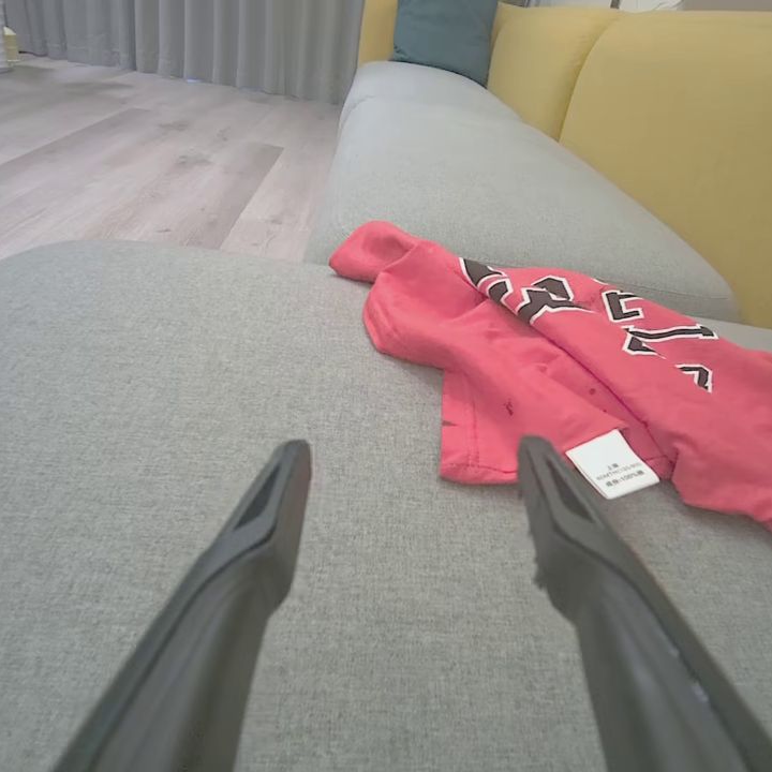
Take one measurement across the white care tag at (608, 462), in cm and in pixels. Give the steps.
True span: about 2.8 cm
Edge pixels: (590, 441), (633, 490)
Apparent span = sqrt((633 - 590)^2 + (490 - 441)^2) = 65 px
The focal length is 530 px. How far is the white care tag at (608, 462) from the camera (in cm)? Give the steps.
Distance from the camera = focal length * true span / apparent span = 530 * 2.8 / 65 = 22.8 cm
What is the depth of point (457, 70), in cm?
234.2
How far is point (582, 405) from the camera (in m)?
0.24
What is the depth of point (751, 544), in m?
0.23
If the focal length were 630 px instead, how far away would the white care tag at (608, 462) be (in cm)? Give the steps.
Distance from the camera = focal length * true span / apparent span = 630 * 2.8 / 65 = 27.1 cm
